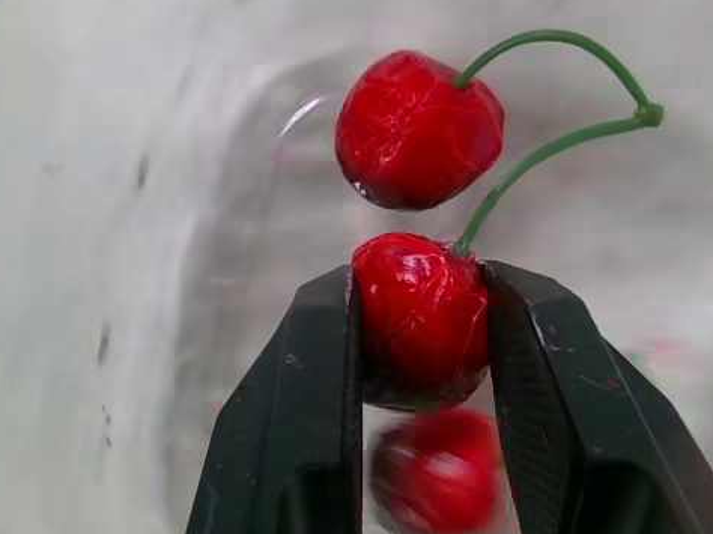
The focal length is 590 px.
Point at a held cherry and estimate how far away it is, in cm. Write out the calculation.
Location: (420, 324)
Edges: (413, 235), (438, 400)
Size in the image = sqrt((438 - 413)^2 + (400 - 235)^2) = 167 px
Real size: about 2.6 cm
Depth = focal length * real size / size in the image = 590 * 2.6 / 167 = 9.2 cm
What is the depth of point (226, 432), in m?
0.063
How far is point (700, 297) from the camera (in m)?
0.125
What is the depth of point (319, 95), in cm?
14.0
